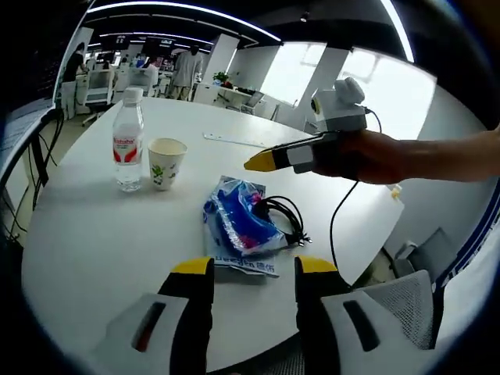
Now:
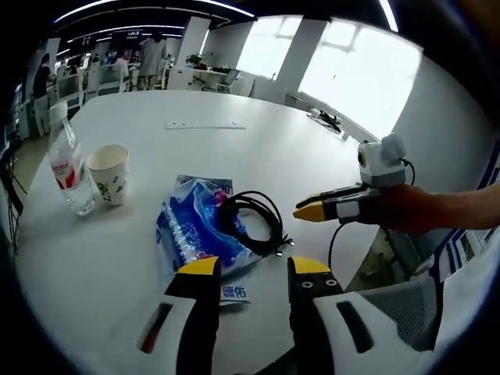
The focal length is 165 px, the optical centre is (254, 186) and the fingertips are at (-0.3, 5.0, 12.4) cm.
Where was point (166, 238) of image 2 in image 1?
[211, 221]
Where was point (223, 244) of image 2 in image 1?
[262, 229]
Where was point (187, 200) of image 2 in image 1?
[231, 194]
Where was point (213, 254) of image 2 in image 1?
[252, 235]
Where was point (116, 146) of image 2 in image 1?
[172, 140]
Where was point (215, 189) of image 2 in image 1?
[253, 190]
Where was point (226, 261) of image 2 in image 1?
[261, 241]
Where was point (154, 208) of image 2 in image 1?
[199, 198]
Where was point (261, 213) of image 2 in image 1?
[286, 214]
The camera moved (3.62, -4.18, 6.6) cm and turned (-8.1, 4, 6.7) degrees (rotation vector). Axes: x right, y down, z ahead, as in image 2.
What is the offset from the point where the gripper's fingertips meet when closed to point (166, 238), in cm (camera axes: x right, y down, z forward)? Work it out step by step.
In image 1: (211, 221)
Lens distortion: too large to triangulate
Estimated depth ≈ 19.0 cm
Right of the camera ≈ -11.8 cm
Down from the camera ≈ 7.0 cm
Offset = (right, down, depth) − fingertips = (-11.8, 7.0, 19.0) − (-0.3, 5.0, 12.4) = (-11.5, 2.0, 6.6) cm
If I closed now, would that point be between the fingertips? no
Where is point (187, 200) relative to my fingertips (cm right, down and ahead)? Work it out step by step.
In image 1: (231, 194)
Lens distortion: too large to triangulate
Estimated depth ≈ 21.9 cm
Right of the camera ≈ -9.6 cm
Down from the camera ≈ 2.0 cm
Offset = (right, down, depth) − fingertips = (-9.6, 2.0, 21.9) − (-0.3, 5.0, 12.4) = (-9.3, -3.0, 9.5) cm
If I closed now, would that point be between the fingertips? no
